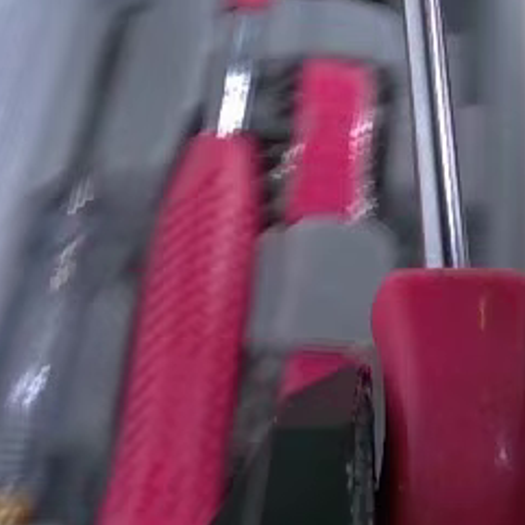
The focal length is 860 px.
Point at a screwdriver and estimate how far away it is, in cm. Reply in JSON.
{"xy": [166, 486], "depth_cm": 15.2}
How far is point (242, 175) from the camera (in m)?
0.18
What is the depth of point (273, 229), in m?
0.18
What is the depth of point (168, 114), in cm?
19.5
